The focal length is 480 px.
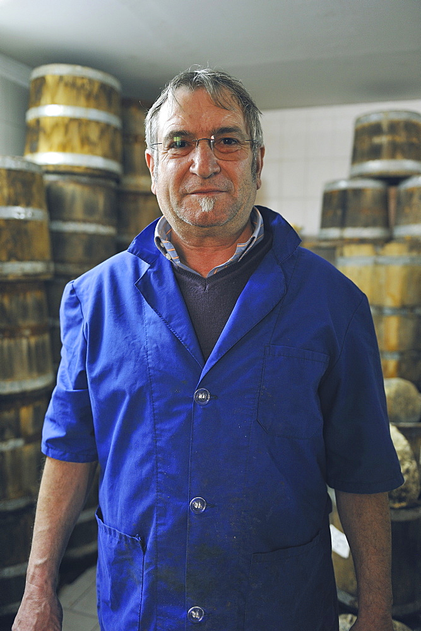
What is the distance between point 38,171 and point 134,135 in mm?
800

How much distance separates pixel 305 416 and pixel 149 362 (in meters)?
0.38

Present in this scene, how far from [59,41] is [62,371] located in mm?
1810

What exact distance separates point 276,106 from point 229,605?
3.17 m

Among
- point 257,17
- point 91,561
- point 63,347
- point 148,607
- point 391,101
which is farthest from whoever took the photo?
point 391,101

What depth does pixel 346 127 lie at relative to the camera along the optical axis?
3.60 meters

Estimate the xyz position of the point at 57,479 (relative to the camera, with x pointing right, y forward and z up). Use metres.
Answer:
(-0.40, 1.26, -0.43)

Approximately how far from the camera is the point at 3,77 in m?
2.55

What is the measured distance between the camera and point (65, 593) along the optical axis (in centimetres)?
248

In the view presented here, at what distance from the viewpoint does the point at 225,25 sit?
215 centimetres

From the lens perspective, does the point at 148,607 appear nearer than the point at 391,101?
Yes

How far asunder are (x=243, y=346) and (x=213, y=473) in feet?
0.94

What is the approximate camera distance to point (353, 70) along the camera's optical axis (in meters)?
2.69

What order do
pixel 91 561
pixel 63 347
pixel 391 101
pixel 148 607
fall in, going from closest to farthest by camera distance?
pixel 148 607, pixel 63 347, pixel 91 561, pixel 391 101

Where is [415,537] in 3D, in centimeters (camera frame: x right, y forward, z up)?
(80, 187, -86)

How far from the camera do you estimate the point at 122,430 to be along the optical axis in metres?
1.14

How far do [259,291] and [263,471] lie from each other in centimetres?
40

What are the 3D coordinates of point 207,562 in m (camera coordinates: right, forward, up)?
(-0.01, 1.05, -0.54)

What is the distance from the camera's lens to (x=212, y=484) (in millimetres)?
1050

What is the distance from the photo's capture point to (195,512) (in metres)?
1.04

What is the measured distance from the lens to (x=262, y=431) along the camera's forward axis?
3.49 ft

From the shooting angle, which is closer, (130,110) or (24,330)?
(24,330)

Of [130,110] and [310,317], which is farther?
[130,110]
